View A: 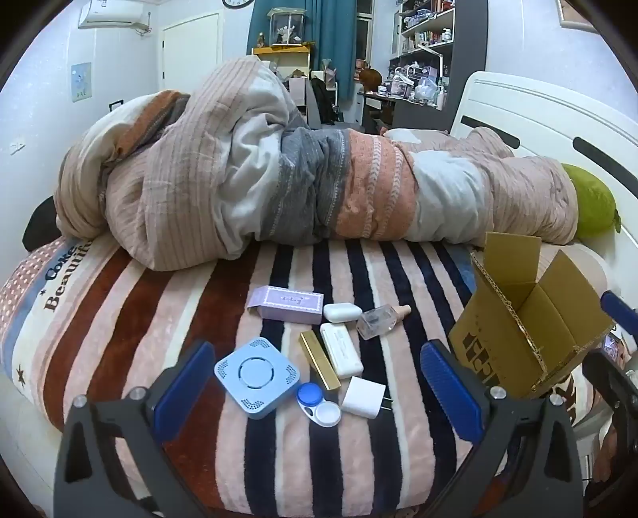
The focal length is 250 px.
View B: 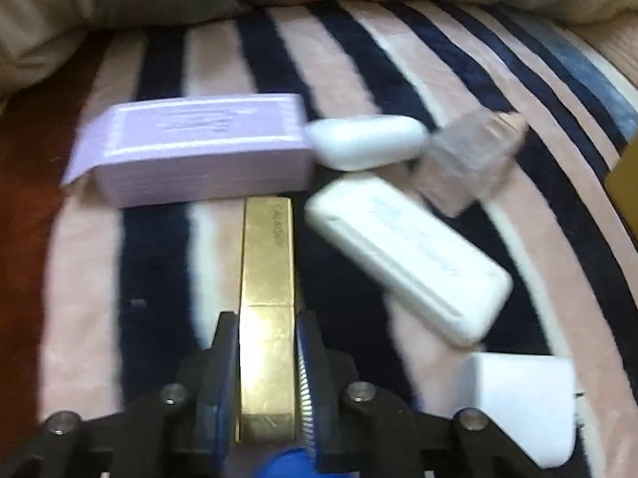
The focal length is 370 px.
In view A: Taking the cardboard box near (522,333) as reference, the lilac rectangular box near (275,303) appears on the left side in the photo.
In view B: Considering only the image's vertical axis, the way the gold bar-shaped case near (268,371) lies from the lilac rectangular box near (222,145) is down.
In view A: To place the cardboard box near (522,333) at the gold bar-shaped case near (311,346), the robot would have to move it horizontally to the left in the image.
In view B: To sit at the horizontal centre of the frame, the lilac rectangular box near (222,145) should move right.
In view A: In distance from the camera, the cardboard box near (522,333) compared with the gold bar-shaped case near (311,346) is closer.
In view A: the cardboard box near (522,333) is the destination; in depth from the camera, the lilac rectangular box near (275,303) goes closer
